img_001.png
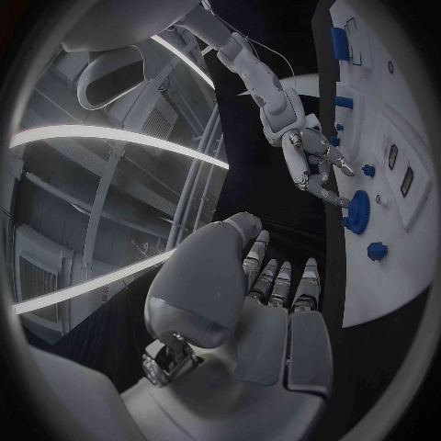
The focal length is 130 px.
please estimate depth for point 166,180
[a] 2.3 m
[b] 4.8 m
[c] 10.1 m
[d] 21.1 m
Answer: [a]
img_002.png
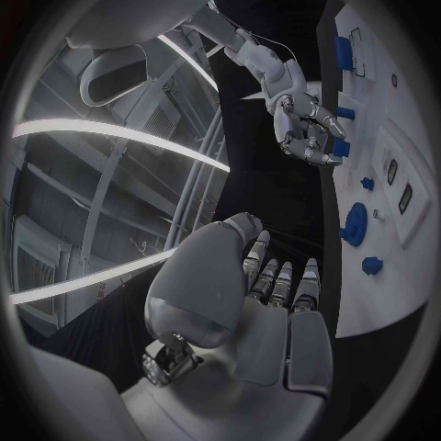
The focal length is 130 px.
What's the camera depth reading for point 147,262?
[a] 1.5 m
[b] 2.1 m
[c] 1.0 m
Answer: [a]
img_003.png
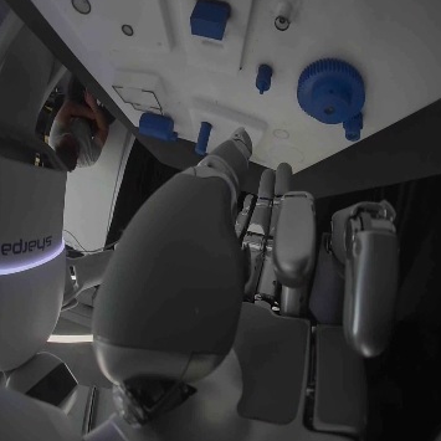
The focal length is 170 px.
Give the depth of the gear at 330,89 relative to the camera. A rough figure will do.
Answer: 0.1 m
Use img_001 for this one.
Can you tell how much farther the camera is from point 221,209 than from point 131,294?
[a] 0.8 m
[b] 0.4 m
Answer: [a]
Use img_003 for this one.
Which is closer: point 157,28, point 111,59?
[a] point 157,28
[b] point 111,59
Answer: [a]
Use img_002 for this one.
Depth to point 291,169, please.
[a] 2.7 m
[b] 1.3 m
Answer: [b]
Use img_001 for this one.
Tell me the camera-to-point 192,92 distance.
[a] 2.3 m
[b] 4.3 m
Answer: [a]
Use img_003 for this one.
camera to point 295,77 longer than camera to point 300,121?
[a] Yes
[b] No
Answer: [b]
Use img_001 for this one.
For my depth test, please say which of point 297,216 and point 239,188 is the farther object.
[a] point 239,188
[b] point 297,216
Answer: [a]
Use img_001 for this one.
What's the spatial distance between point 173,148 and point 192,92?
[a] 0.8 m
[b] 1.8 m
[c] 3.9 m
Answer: [b]
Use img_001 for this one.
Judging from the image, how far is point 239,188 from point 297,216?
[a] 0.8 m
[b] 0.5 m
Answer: [a]
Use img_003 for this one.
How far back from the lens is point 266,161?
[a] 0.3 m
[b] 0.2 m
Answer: [a]
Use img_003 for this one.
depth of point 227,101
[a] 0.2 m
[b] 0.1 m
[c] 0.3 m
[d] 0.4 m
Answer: [a]
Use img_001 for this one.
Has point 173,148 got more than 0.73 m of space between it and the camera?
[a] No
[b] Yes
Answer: [b]
